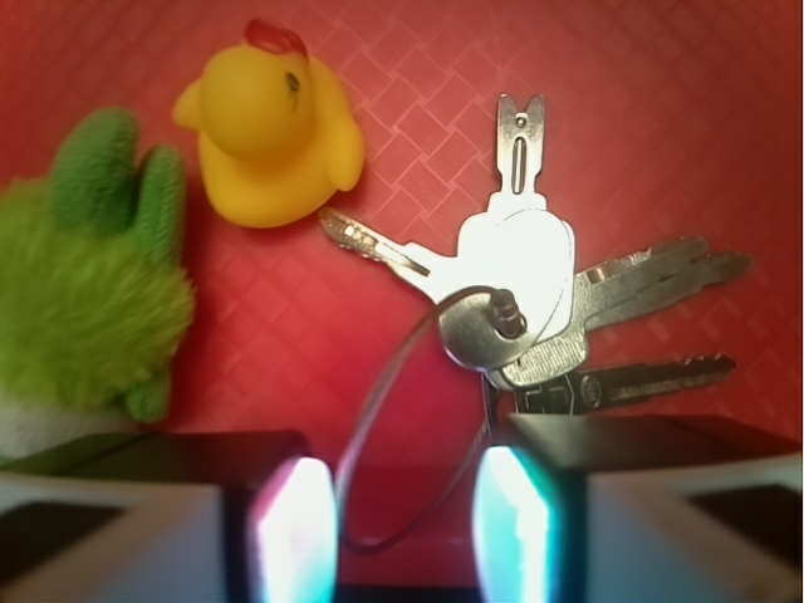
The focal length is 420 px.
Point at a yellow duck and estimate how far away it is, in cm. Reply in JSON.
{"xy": [266, 107], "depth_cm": 6.2}
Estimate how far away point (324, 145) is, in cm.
7.3
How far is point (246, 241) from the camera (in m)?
0.089
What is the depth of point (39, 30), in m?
0.088
